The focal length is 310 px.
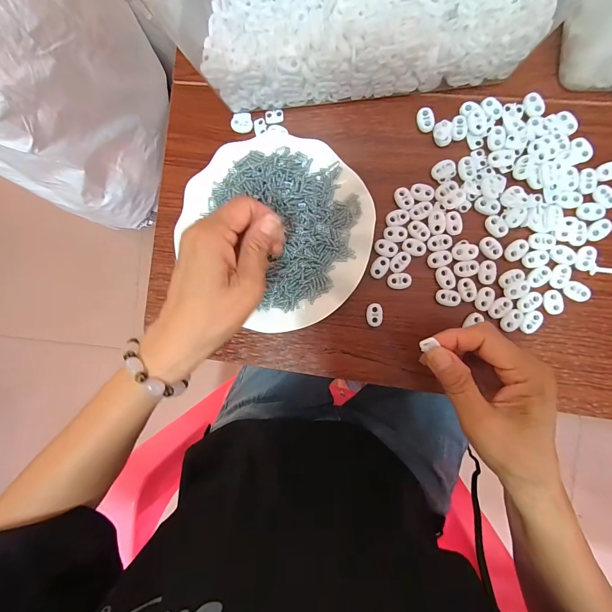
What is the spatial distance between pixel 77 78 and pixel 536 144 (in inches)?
21.69

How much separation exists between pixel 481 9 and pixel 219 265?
302 mm

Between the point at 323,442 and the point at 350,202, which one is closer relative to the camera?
the point at 350,202

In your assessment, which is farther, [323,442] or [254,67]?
[323,442]

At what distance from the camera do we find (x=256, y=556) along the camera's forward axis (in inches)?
13.48

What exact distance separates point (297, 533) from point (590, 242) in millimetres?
429

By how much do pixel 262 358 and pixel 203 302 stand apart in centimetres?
13.0

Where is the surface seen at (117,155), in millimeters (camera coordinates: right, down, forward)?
(-342, -274, 568)

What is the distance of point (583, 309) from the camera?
0.958ft

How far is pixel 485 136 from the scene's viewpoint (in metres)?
0.296

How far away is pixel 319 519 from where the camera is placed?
1.222ft

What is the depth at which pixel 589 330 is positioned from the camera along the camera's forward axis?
293 mm

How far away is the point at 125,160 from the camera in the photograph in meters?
0.586

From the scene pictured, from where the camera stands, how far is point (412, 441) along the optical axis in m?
0.412

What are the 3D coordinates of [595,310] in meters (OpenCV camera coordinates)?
(0.270, 0.004, 0.291)

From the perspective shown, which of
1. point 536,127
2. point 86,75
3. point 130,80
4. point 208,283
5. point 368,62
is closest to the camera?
point 208,283

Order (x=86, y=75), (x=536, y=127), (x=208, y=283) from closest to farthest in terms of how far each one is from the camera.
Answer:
(x=208, y=283) → (x=536, y=127) → (x=86, y=75)

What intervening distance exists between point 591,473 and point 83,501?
110.1 cm

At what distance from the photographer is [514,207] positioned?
0.292m

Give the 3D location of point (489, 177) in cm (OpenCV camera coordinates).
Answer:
(17.3, -12.1, 29.4)

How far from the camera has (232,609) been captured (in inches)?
12.27

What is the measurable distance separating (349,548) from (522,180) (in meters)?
0.433

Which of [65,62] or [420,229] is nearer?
[420,229]
